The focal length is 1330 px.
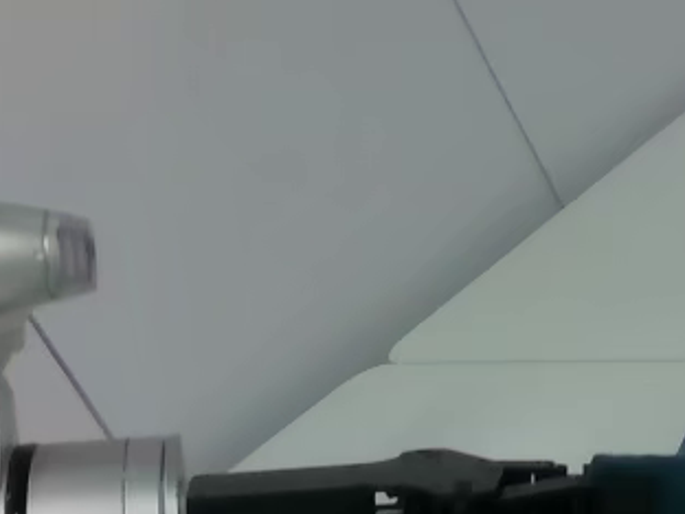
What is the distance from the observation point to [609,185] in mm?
984

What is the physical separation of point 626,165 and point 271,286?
0.295 m

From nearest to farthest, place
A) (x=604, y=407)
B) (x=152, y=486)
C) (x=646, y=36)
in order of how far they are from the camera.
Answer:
1. (x=152, y=486)
2. (x=604, y=407)
3. (x=646, y=36)

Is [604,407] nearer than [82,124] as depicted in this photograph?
Yes

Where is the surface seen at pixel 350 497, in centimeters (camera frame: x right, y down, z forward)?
(0.2, 7.8, 43.0)

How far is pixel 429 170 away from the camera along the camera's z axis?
0.986 metres

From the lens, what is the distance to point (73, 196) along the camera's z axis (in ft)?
2.855

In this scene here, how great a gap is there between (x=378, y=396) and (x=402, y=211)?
18.7 cm

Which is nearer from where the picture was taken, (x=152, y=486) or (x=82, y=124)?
(x=152, y=486)

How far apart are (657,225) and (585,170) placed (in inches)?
8.25

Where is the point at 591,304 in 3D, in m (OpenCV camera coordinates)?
(0.146, 0.028, 0.775)

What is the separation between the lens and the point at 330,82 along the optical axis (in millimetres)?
949

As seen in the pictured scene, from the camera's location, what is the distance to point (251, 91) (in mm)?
923

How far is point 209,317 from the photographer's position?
2.986 ft

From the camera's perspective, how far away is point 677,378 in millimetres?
621

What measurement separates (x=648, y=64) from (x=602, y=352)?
1.451 feet

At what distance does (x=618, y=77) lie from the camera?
106.1 centimetres

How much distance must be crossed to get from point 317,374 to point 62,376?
0.587ft

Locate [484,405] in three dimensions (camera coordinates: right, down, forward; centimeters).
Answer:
(7.7, 8.1, 72.3)

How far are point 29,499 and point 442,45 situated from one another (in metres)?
0.642

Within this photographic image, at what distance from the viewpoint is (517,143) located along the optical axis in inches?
40.11

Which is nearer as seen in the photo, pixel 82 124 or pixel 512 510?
pixel 512 510

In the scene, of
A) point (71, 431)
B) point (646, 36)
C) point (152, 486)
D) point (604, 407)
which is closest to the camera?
point (152, 486)
